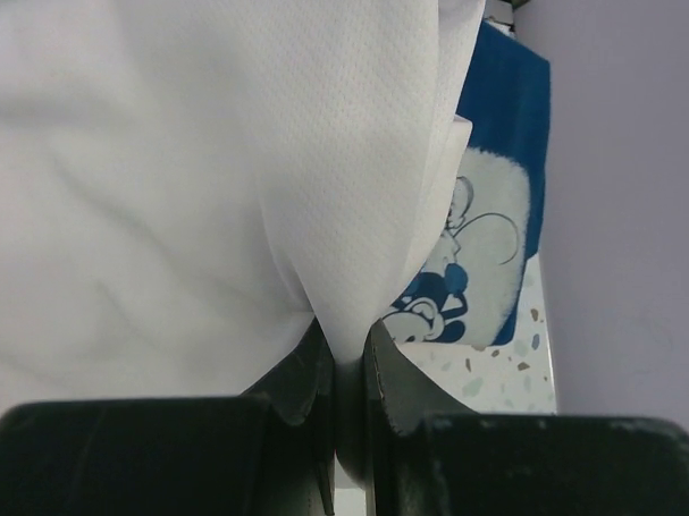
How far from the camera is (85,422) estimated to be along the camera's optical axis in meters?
0.033

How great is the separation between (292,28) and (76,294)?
0.349 feet

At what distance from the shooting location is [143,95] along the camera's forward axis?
135 mm

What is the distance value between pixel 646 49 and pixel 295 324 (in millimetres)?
417

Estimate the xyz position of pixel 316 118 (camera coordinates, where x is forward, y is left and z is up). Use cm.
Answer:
(13.1, 0.8, 4.0)

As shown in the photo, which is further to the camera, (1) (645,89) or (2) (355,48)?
(1) (645,89)

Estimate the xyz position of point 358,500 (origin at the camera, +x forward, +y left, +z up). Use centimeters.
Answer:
(31.0, -1.0, -17.2)

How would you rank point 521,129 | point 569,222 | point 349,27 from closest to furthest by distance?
1. point 349,27
2. point 521,129
3. point 569,222

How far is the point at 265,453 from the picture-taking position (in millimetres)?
37

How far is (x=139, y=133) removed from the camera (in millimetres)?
138

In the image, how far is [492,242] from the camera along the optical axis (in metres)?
0.290

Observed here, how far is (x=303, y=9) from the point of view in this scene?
125 millimetres

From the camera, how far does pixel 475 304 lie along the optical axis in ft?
0.931

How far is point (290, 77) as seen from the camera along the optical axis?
0.129 metres

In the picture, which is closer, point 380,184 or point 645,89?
point 380,184

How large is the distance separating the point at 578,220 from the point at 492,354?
171 mm

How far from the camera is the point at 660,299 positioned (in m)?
0.394

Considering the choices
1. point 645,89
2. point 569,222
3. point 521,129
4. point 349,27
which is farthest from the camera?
point 569,222

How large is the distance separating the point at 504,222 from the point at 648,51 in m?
0.239

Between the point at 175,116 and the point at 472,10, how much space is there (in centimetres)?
9.4

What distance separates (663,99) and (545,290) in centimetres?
20.9

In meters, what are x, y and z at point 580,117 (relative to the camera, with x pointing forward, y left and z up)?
(0.435, -0.232, 0.138)
